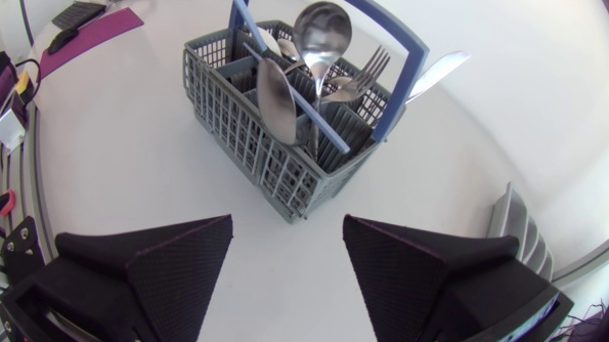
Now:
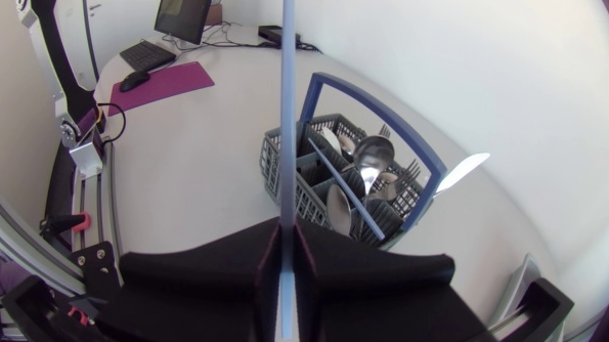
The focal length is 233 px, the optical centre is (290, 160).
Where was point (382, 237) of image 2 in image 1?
[347, 150]
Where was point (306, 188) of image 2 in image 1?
[237, 96]
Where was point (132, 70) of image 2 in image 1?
[61, 30]
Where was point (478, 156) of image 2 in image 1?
[455, 56]
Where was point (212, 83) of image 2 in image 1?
[141, 23]
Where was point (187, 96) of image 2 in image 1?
[114, 40]
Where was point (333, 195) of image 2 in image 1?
[263, 77]
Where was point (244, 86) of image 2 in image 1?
[175, 20]
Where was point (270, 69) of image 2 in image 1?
[205, 1]
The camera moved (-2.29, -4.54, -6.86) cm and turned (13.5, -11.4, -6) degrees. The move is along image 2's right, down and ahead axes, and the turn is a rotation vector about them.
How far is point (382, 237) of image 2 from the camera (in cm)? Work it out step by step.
Same point in image 1: (347, 150)
Lens distortion: too large to triangulate
Depth ≈ 23.2 cm
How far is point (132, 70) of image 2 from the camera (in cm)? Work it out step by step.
Same point in image 1: (61, 30)
Lens distortion: too large to triangulate
Depth ≈ 74.3 cm
